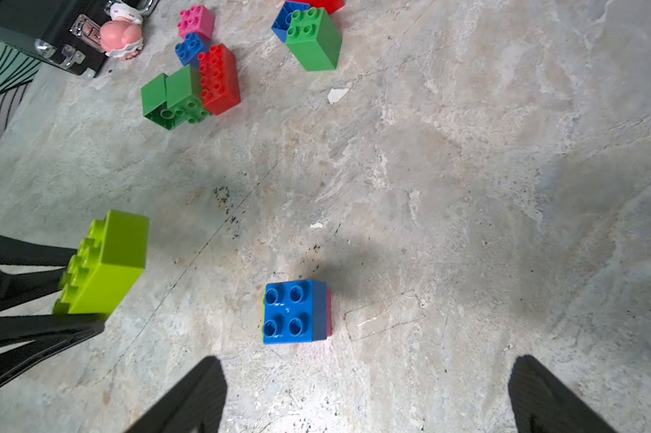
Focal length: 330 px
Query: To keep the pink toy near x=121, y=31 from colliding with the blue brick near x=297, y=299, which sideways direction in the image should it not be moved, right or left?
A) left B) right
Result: B
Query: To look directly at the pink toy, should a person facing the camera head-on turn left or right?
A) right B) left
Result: A
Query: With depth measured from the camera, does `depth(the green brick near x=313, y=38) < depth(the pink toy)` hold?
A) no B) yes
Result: B
